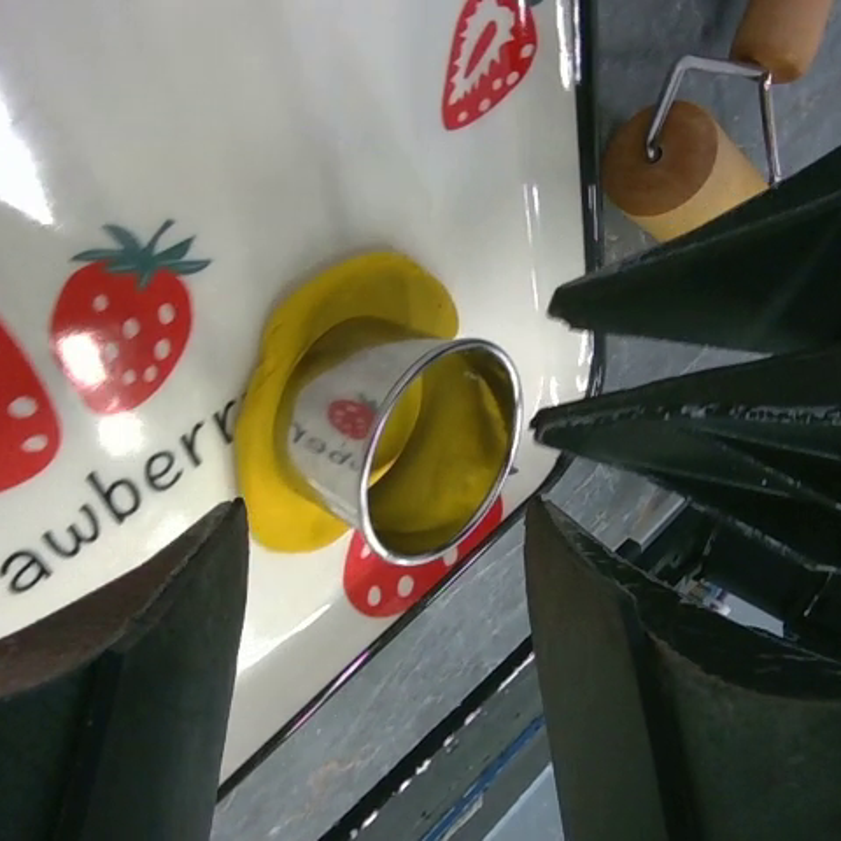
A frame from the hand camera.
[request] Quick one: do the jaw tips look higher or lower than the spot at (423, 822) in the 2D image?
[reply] higher
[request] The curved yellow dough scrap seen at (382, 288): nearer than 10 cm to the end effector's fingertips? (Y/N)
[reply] Y
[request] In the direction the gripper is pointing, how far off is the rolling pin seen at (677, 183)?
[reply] approximately 13.7 cm
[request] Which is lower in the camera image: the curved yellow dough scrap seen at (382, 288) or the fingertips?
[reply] the fingertips
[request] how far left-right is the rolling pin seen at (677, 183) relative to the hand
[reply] right by 9.4 cm
